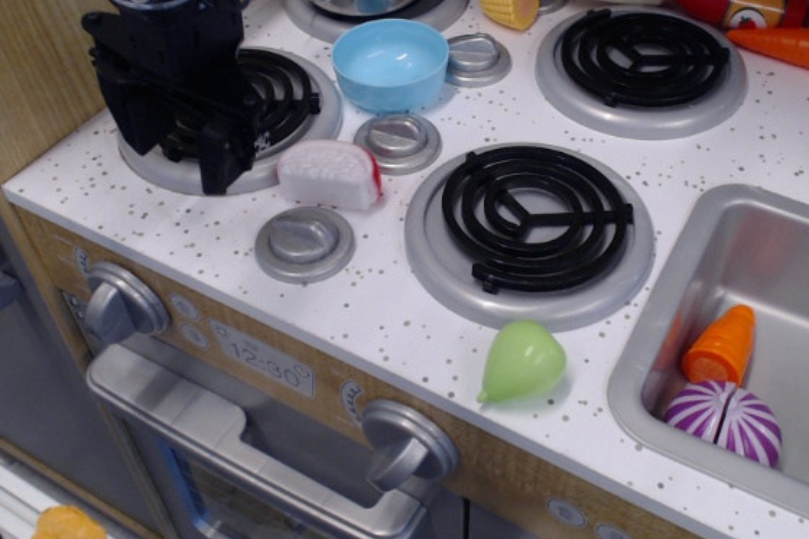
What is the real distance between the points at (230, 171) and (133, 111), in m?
0.055
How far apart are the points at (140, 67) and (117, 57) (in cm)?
2.8
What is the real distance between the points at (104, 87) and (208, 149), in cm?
6.4
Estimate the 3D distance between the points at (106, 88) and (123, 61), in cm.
1.6
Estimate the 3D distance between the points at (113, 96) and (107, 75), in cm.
1.2
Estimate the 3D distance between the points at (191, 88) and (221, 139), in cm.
2.5
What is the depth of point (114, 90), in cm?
41.2
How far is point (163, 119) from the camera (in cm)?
45.2
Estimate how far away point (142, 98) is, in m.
0.431
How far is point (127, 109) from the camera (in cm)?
42.4
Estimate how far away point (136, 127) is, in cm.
43.6
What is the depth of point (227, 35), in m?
0.400
